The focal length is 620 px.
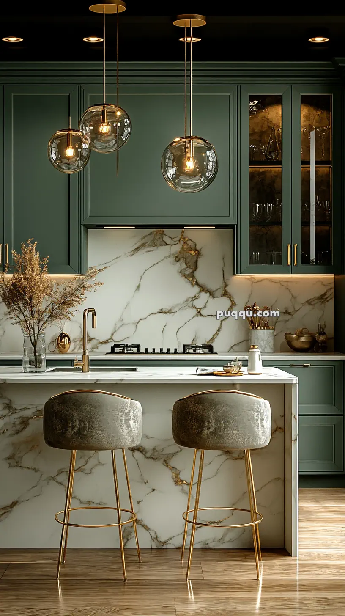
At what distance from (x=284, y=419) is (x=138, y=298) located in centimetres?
203

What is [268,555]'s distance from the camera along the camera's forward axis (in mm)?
3035

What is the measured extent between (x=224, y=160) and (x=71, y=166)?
6.27 ft

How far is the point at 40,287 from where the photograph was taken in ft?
10.5

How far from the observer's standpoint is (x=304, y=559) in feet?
9.80

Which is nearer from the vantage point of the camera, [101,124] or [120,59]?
[101,124]

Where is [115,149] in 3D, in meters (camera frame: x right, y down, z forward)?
(-0.26, -0.72, 2.83)

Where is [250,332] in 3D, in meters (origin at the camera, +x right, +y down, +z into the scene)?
(0.60, 0.19, 4.75)

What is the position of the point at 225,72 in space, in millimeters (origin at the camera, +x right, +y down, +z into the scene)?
(381, -1701, 4480)

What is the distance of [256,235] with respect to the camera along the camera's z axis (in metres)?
4.54

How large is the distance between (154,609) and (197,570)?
430 millimetres

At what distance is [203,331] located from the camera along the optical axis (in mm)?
4887

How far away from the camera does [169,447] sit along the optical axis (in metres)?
3.13

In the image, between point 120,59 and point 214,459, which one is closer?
point 214,459

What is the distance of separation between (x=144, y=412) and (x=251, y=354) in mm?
617

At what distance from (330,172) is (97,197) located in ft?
5.62

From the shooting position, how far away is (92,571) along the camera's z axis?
283 cm

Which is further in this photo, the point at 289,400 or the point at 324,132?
the point at 324,132

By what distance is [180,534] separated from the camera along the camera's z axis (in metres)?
3.12

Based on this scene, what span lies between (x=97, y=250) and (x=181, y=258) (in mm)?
661

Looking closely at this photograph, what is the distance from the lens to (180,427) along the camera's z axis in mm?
2689
